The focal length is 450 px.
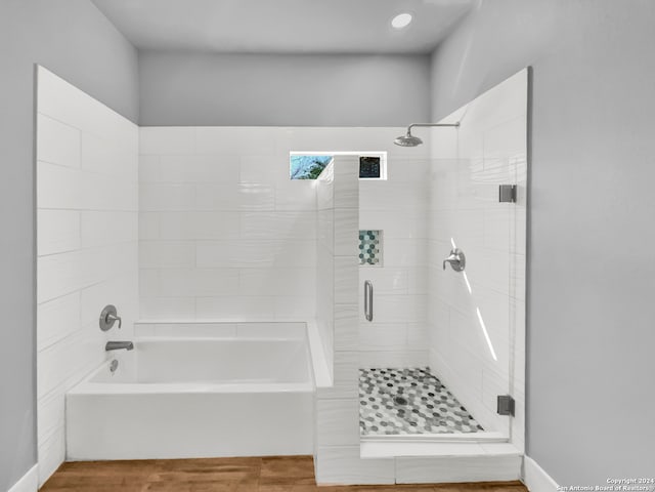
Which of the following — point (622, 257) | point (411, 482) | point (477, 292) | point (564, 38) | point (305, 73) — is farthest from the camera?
point (305, 73)

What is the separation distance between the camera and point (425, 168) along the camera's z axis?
9.67 ft

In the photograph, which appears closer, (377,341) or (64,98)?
(64,98)

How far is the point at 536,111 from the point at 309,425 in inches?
74.4

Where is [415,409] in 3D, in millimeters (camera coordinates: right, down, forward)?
(496, 926, 2578)

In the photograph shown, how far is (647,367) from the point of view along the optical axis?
1411 mm

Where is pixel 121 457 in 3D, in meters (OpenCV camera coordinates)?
(-1.06, 1.09, 2.34)

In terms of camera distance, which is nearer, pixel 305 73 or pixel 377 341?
pixel 377 341

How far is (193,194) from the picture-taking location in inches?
139

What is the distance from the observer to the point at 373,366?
2768mm

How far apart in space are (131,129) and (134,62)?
1.71 ft

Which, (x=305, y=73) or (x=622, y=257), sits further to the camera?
(x=305, y=73)

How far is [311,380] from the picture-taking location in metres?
2.51

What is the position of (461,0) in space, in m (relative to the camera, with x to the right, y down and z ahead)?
(0.79, -1.45, 2.69)

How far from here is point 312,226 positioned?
3.60m

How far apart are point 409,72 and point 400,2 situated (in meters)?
0.89

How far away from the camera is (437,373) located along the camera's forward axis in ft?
9.40

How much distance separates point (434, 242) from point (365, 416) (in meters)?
1.14

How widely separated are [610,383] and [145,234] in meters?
3.12

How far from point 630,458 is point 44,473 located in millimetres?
2443

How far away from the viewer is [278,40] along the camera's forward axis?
325 cm

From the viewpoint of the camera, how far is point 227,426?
7.79 ft

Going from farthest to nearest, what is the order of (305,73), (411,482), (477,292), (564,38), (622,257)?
1. (305,73)
2. (477,292)
3. (411,482)
4. (564,38)
5. (622,257)
